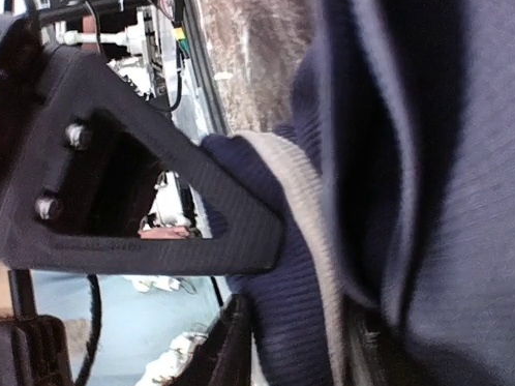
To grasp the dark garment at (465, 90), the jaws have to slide right.
